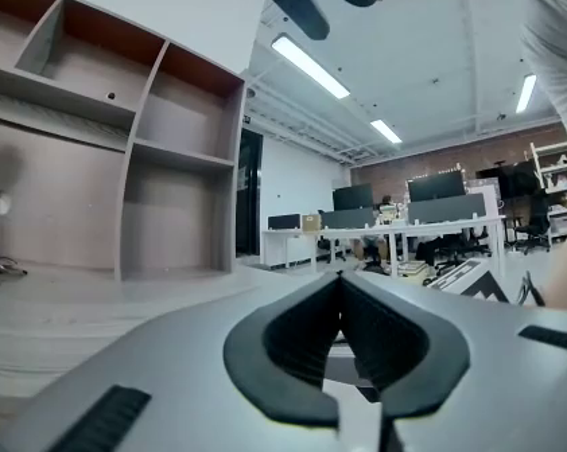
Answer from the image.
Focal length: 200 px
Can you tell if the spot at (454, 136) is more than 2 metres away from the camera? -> yes
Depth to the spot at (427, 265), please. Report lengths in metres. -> approximately 2.292 metres
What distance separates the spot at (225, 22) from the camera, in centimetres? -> approximately 60.1 centimetres
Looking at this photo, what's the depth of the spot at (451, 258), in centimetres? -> approximately 241.5 centimetres
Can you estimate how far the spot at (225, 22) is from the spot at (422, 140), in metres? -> approximately 4.583 metres
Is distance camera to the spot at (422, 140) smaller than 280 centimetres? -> no
